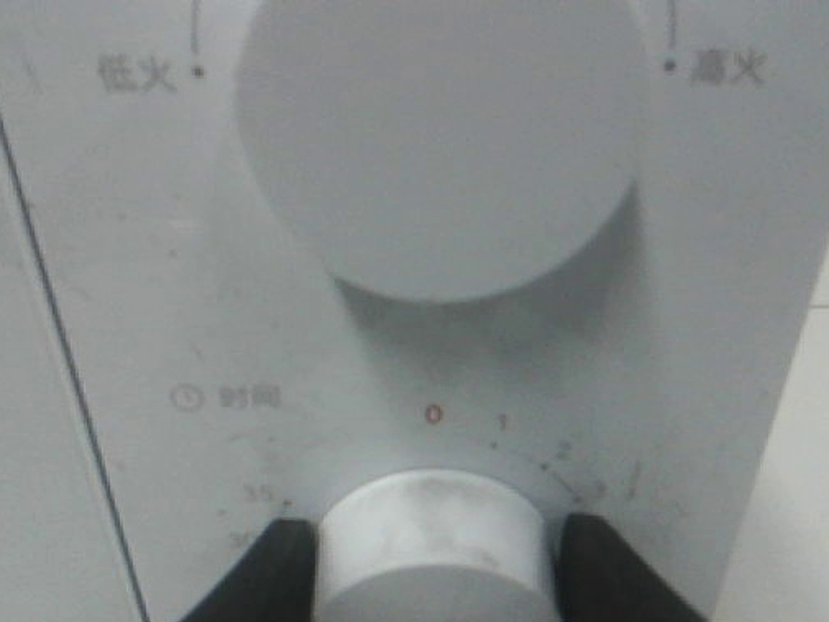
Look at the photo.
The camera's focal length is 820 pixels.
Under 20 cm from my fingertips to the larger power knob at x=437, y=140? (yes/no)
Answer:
Yes
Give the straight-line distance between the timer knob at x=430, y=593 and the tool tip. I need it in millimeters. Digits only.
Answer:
14
